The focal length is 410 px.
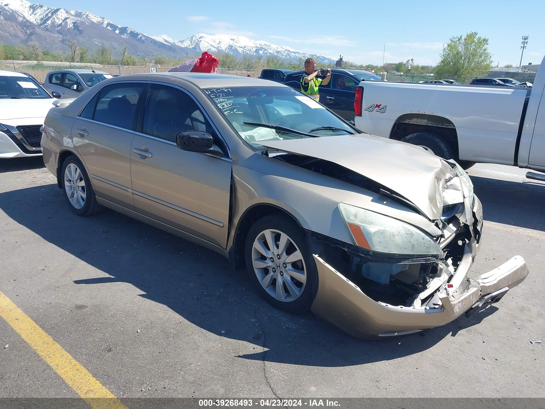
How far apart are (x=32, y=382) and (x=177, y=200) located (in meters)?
1.79

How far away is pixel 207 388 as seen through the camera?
246cm

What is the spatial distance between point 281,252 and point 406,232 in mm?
925

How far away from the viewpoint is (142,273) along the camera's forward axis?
3832 millimetres

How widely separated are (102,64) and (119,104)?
4949cm

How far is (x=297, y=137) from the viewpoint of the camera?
376 cm

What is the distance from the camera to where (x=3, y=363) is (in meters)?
2.64

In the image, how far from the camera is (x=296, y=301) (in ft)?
10.1

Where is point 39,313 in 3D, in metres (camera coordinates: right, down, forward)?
(-1.80, 0.84, 3.19)

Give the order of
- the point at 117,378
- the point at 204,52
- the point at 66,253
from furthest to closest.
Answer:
the point at 204,52 > the point at 66,253 > the point at 117,378

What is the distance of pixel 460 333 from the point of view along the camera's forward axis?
307 centimetres

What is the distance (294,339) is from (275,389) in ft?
1.69

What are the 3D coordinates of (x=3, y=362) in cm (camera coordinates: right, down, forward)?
(-172, 101, 264)

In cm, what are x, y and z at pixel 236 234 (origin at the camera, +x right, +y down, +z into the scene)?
(-29, 25, 338)

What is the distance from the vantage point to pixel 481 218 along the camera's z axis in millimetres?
3596

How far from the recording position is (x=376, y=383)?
8.34 feet

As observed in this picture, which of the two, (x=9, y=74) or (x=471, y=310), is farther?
(x=9, y=74)

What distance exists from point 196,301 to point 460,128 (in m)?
5.00

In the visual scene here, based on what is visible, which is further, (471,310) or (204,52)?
(204,52)

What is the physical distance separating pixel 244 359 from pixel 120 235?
2.57m

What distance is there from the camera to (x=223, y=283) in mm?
3705

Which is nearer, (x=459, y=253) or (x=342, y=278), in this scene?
(x=342, y=278)

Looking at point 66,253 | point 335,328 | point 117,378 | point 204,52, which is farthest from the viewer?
point 204,52
